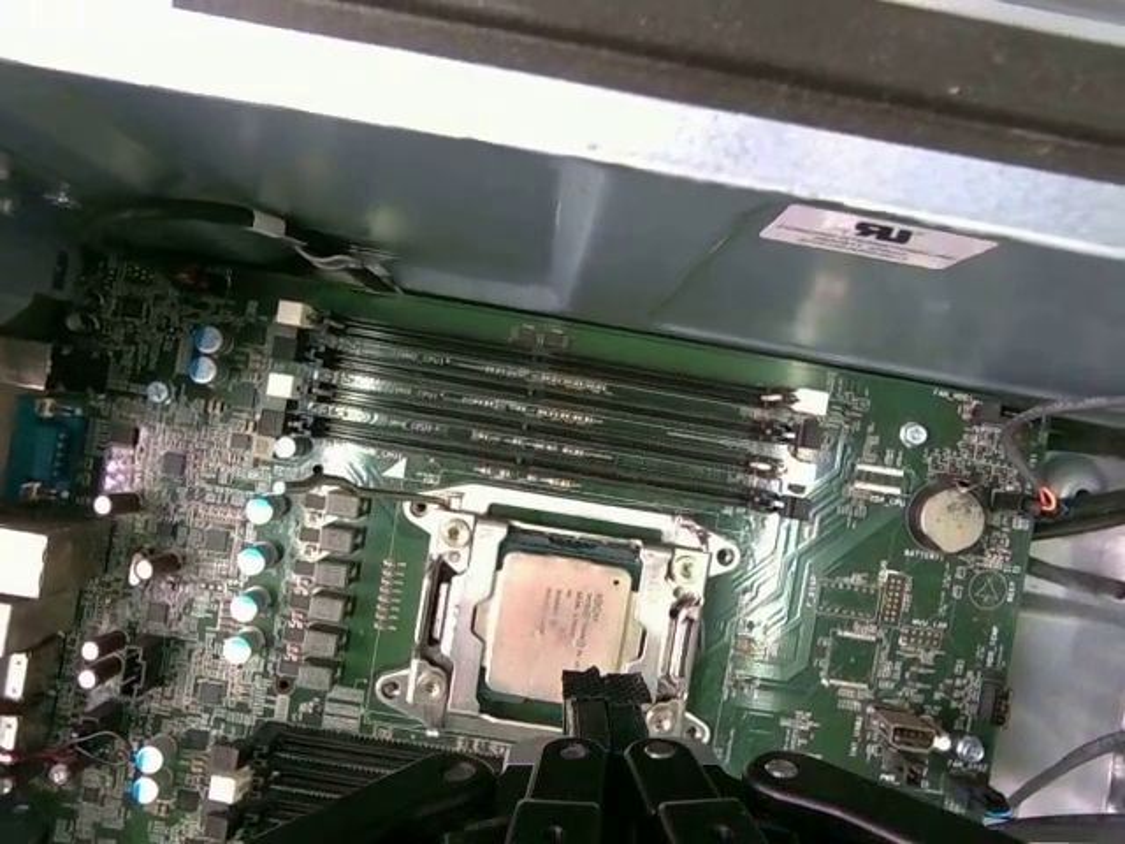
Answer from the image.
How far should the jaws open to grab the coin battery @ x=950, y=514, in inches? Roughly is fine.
1 in
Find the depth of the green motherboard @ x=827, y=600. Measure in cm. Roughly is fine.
22 cm
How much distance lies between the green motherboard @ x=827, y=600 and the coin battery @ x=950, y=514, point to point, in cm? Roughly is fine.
5 cm
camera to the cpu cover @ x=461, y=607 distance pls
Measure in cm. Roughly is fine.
21 cm
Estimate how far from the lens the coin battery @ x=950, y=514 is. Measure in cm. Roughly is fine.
21 cm
